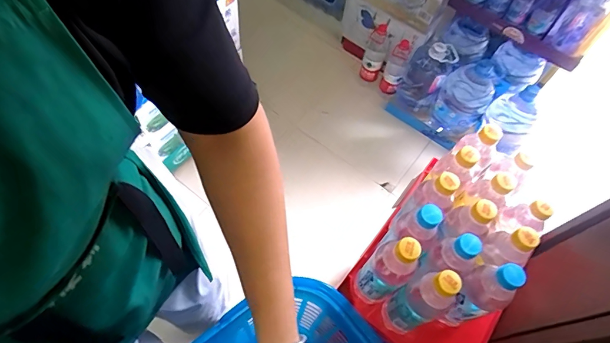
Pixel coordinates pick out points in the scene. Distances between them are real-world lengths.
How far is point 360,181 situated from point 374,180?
6.0 centimetres

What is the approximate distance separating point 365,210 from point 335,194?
0.145m

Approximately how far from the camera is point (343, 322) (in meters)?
0.627

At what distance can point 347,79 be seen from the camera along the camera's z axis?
1.762 meters

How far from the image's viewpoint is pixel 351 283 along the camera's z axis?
66.4cm

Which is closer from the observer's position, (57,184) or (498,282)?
(57,184)

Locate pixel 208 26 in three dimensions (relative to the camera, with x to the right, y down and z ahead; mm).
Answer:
(-73, -110, 295)

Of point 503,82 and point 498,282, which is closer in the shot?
point 498,282

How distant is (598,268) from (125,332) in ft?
2.249

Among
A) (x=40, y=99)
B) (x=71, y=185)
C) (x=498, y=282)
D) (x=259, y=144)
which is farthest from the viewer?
(x=498, y=282)

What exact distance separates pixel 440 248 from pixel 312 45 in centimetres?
141.8

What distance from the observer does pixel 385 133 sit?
164.2 cm

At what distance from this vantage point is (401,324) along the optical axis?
585mm

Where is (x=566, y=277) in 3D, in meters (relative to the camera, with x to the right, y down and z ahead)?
(0.404, 0.163, 0.603)

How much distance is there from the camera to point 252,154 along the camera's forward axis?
0.372 meters

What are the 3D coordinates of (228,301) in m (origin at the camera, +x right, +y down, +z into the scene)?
(-0.224, 0.381, 1.145)

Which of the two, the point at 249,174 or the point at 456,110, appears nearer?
the point at 249,174

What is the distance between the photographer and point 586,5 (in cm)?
109.8

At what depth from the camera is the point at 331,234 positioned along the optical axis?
5.427 ft

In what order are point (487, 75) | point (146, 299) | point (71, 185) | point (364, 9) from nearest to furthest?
point (71, 185)
point (146, 299)
point (487, 75)
point (364, 9)

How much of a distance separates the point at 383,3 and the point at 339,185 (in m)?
0.744

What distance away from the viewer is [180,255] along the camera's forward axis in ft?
1.964

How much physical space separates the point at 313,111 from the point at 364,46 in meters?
0.365
